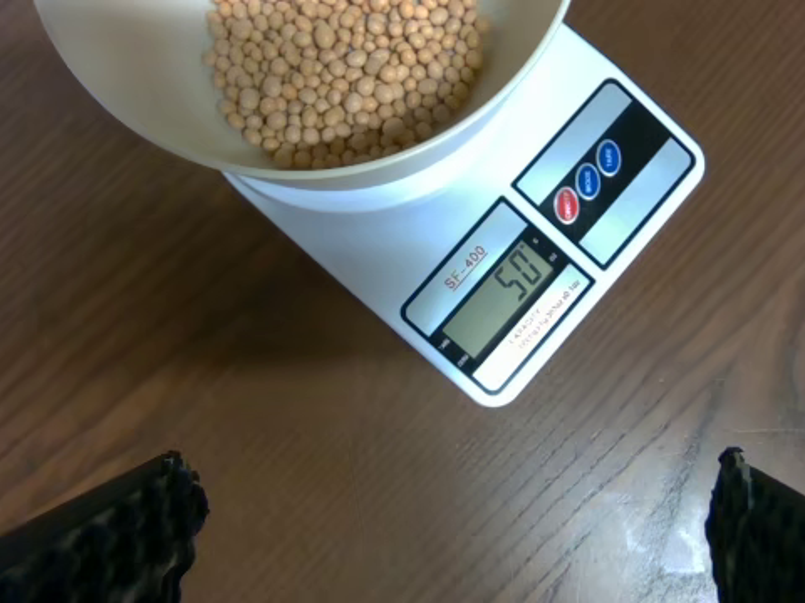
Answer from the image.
Is the display narrow enough to be grasped by fingers that can open only to 5 centimetres?
A) No
B) Yes
B
camera frame: the location of the white scale at (480, 265) relative to the display at (517, 278), as left/right, up/down, forward/back distances? Use cm.
1.6 centimetres to the left, 0.6 centimetres up, 0.1 centimetres back
